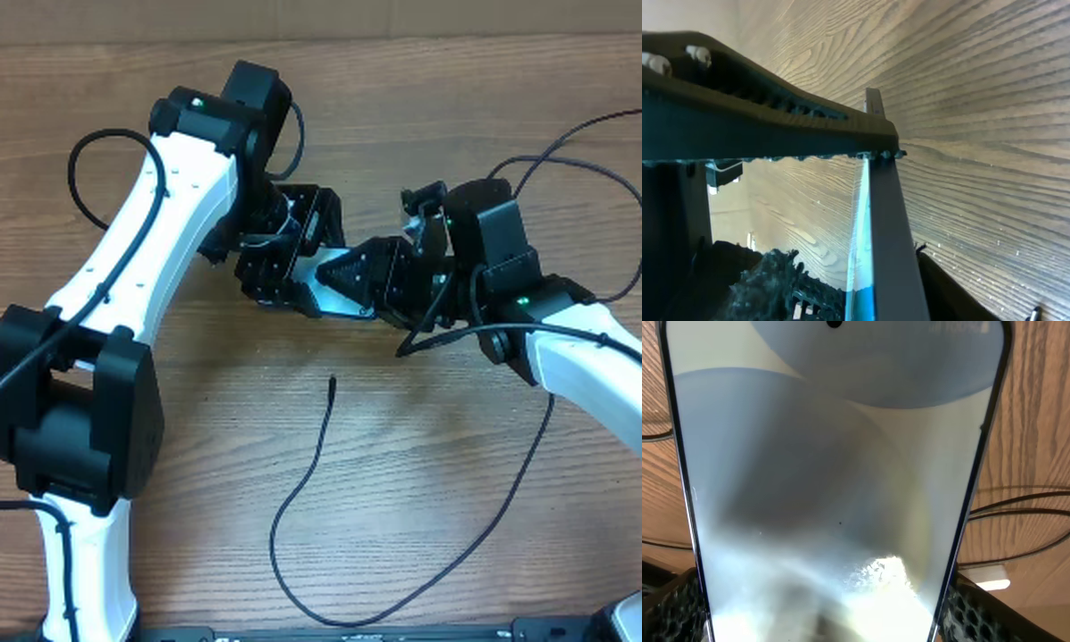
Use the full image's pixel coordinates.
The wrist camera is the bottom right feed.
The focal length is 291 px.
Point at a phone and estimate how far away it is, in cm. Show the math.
Position in the image: (827, 482)
Edges: (684, 481), (976, 481)
Size in pixels = 976 − 684 = 292 px
Real size ≈ 7.6 cm
Depth = focal length × real size ÷ size in pixels = 291 × 7.6 ÷ 292 = 7.6 cm
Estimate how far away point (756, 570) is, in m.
0.085
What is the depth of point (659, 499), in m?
0.269
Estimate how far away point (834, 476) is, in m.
0.074
